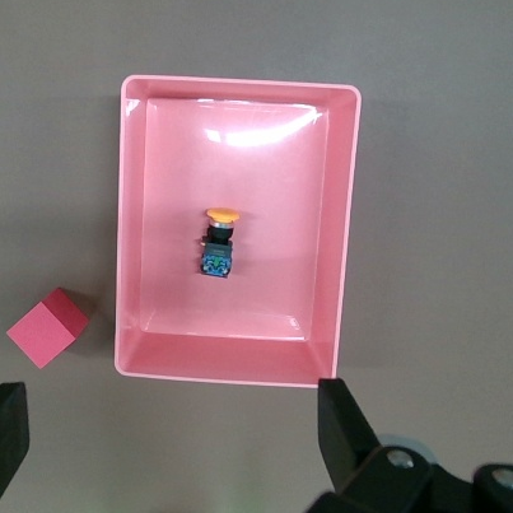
(1) how far forward along the gripper's pointing direction is the pink tray near (133, 222) relative to the finger tips
I need it in centimeters. Number only.
Solution: 40.5
(2) Along the line the hand is pointing, how far ahead of the fingertips does the toppled button near (218, 243) lie? I need it in centimeters. Number only.
Solution: 41.3
(3) How far sideways must you move the gripper to be aligned with the toppled button near (218, 243)? I need it in centimeters. Number only. Use signs: + is right.
Solution: +3.0
(4) Would lining up on the pink tray near (133, 222) mean heading right? Answer yes or no.
Solution: No.
